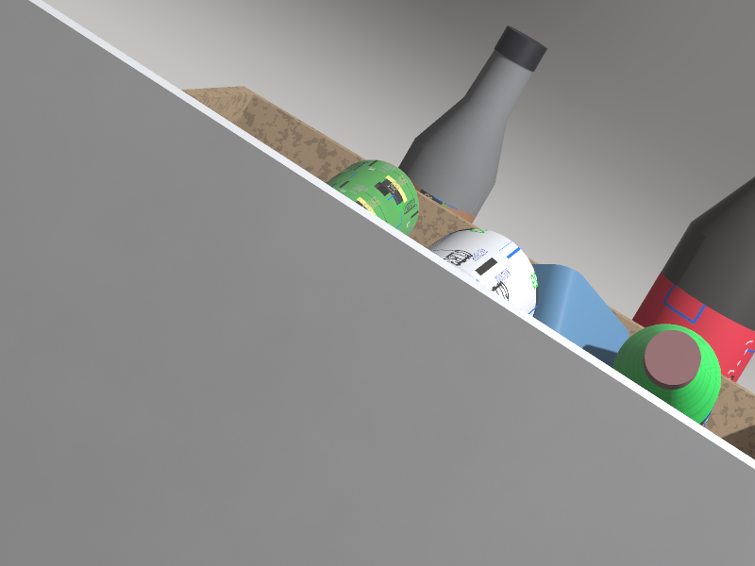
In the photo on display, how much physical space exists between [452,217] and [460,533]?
1.747 ft

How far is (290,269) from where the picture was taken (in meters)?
1.116

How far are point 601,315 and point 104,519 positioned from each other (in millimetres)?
429

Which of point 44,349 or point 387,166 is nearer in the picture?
point 44,349

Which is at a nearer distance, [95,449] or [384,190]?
[95,449]

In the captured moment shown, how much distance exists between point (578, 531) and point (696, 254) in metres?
0.557

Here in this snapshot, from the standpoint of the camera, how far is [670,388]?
139.1cm

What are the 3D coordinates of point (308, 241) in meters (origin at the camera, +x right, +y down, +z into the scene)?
(-0.030, -0.018, 1.114)

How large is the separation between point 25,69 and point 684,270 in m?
0.573

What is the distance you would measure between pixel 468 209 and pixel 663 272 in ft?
0.449

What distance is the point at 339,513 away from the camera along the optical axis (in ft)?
3.636

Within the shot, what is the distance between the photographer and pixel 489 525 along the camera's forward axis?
108.6 centimetres

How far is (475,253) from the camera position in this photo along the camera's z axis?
1.384 metres

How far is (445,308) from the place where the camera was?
109.3 cm

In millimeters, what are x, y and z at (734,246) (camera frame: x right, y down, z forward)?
(219, -22, 1594)

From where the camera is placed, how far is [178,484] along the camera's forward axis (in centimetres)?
113.3

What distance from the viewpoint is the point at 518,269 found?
4.626 feet

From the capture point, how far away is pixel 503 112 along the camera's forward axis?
167.5cm

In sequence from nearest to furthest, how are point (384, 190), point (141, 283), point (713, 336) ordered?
point (141, 283), point (384, 190), point (713, 336)

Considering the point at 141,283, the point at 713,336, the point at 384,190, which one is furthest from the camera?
the point at 713,336

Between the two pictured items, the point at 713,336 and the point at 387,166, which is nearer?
the point at 387,166

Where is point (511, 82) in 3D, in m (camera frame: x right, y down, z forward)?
(0.086, -0.129, 1.669)

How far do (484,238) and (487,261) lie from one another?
38mm
